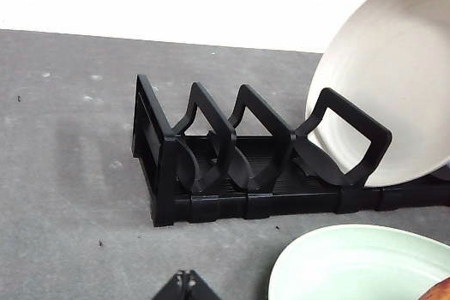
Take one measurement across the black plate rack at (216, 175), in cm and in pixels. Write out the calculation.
Real size: about 22.9 cm
Opposite edges: (133, 152), (390, 134)
Apparent size = sqrt((390 - 133)^2 + (152 - 134)^2) = 258 px
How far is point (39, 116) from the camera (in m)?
0.421
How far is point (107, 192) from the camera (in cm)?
33.3
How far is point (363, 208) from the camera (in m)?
0.365
